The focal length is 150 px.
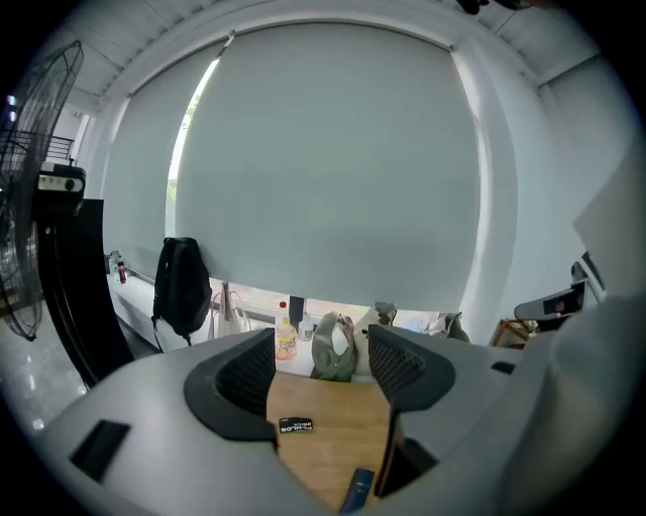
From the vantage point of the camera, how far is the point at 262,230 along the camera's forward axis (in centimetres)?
64.6

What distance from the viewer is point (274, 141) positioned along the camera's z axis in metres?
0.575

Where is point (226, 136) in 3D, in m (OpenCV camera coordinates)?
(-0.480, -0.609, 0.579)

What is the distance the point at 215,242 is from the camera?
26.57 inches

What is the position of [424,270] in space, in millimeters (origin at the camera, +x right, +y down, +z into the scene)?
(475, 65, 626)

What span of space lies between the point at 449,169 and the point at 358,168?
460 millimetres

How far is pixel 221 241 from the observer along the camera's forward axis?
2.201 feet

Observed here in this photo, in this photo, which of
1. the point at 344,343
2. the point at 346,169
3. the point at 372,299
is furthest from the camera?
the point at 372,299

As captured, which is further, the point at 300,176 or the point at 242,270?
the point at 242,270

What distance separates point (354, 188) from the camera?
59.0 cm

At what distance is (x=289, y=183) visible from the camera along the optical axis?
0.604 metres

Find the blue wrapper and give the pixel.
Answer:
(355,492)

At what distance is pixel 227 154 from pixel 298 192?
43.0 centimetres

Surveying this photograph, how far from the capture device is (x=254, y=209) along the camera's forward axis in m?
0.632

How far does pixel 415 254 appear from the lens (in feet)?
2.024

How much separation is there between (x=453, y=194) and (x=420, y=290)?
49.4 centimetres

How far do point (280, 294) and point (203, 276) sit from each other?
0.406m

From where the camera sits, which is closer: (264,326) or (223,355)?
(223,355)

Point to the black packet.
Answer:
(297, 424)
